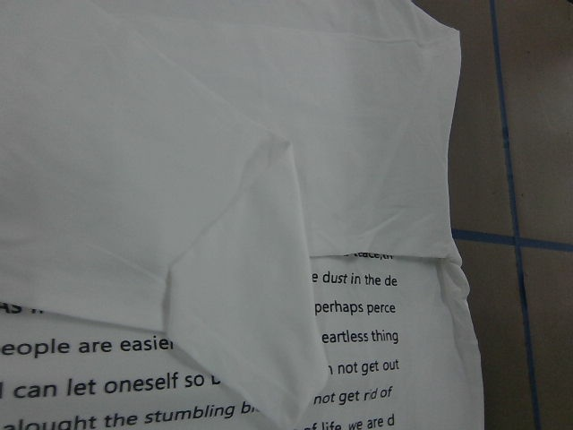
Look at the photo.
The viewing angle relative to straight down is 33°.
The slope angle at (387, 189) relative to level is 3°.
